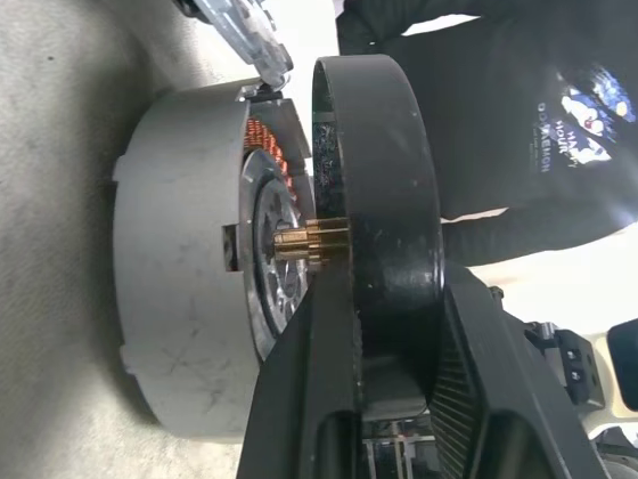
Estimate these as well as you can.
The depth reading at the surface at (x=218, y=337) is 10cm.
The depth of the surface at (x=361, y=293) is 7cm.
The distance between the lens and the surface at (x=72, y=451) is 9cm.
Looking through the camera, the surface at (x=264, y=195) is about 12cm away.
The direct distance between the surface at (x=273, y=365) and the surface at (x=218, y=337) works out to 4cm.
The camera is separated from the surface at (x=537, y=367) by 6cm.
